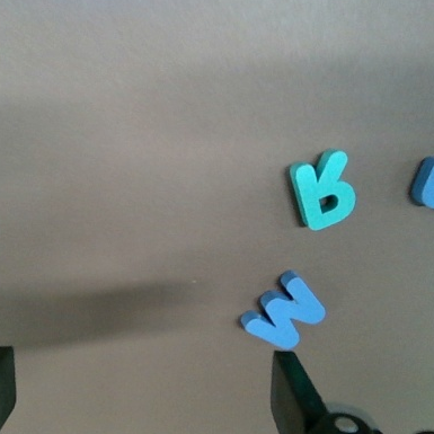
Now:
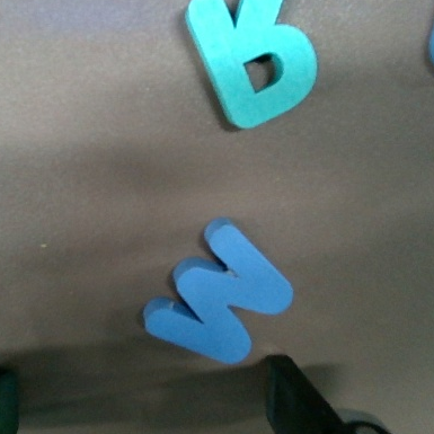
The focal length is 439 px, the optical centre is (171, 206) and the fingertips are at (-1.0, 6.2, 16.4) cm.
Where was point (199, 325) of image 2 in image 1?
[273, 328]
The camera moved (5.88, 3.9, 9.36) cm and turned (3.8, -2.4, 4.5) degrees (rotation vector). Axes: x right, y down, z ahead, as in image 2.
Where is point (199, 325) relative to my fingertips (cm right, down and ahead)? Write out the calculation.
Same point in image 1: (273, 328)
Lens distortion: small
Without the rotation = (273, 328) rotated by (-3.8, 2.4, -4.5) degrees = (306, 352)
Parallax in x = 306 − 199 = 107 px
Pixels from centre = 306 − 171 = 135 px
Depth = (focal length × move right − pixels from centre × move ahead) / parallax = (439 × 5.88 − 135 × 9.36) / 107 = (2581.32 − 1263.6) / 107 = 1317.72 / 107 = 12.3 cm
Right of the camera = (x − centre x) × depth / focal length = (199 − 171) × 12.3 / 439 = 0.8 cm
Down from the camera = (y − centre y) × depth / focal length = (325 − 206) × 12.3 / 439 = 3.3 cm
Offset = (right, down, depth) − fingertips = (0.8, 3.3, 12.3) − (-1.0, 6.2, 16.4) = (1.8, -2.9, -4.1) cm
Would closing now pinch that exact spot? no
